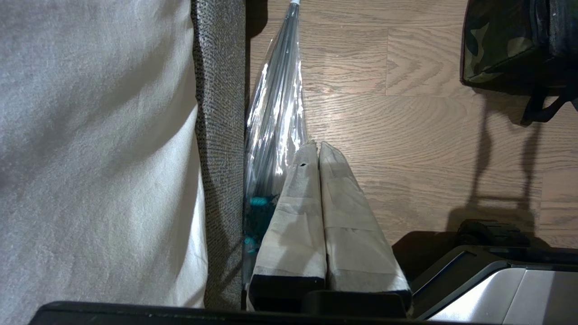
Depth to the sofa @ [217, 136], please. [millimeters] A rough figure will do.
297
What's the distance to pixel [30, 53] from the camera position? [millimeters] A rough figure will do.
88
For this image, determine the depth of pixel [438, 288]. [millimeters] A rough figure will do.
361
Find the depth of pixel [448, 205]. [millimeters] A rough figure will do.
570
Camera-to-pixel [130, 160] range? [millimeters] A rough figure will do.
149
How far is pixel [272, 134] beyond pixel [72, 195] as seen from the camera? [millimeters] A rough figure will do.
420
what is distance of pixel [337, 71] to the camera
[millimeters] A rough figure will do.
563
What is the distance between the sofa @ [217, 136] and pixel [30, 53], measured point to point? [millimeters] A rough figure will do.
209
